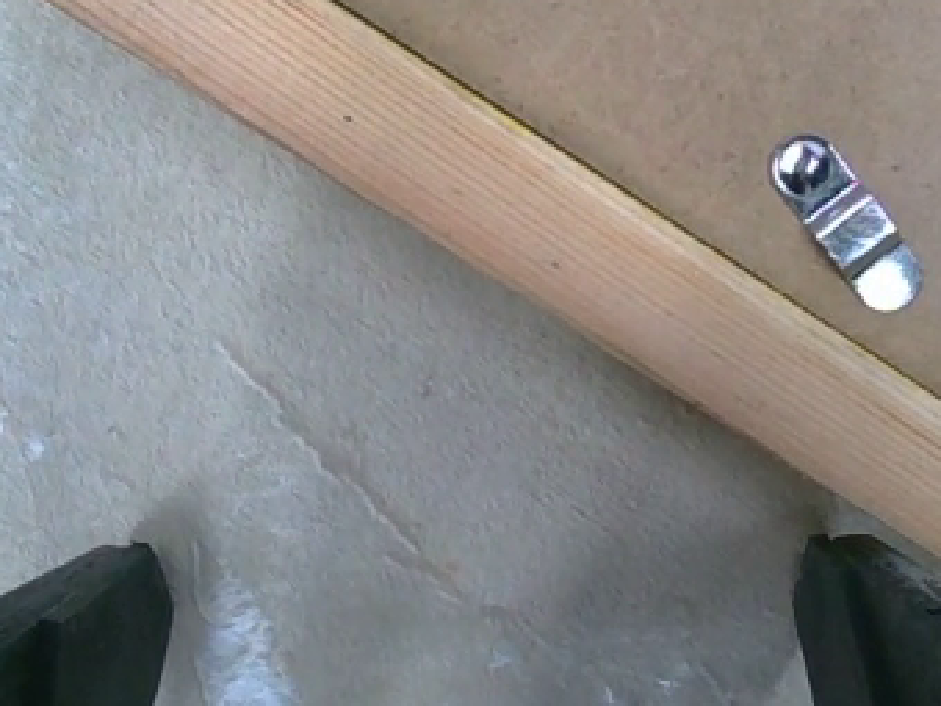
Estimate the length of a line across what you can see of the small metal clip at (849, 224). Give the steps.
True size ≈ 2.3 cm
Edge pixels: (785, 141), (908, 301)
Size in the image = sqrt((908 - 785)^2 + (301 - 141)^2) = 202 px
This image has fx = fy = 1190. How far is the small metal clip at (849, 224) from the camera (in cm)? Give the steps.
Distance = focal length * true size / size in the image = 1190 * 2.3 / 202 = 13.5 cm
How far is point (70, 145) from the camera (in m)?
0.137
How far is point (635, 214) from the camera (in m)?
0.127
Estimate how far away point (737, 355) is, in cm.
13.0
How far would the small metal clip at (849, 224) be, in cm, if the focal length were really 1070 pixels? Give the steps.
Distance = focal length * true size / size in the image = 1070 * 2.3 / 202 = 12.2 cm
